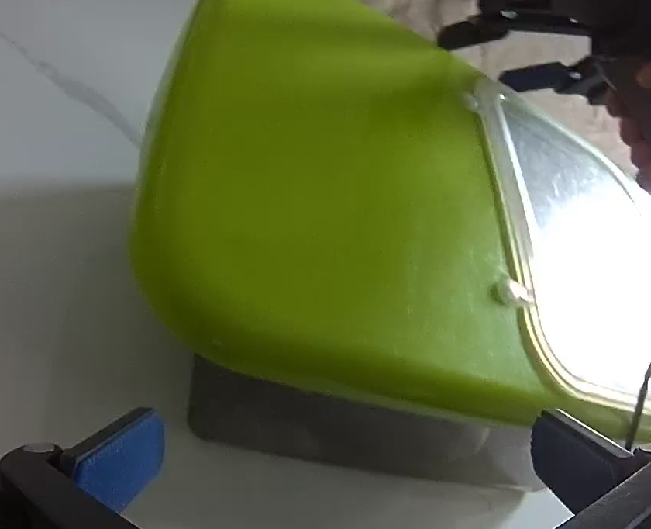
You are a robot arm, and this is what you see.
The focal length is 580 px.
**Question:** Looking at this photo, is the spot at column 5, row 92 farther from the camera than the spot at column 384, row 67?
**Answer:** Yes

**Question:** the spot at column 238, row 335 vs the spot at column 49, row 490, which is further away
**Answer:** spot at column 238, row 335

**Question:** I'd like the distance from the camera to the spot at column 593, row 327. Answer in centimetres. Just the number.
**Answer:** 26.3

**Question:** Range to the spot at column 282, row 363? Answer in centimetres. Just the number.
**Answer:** 18.4

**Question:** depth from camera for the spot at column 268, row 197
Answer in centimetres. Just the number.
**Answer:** 20.3

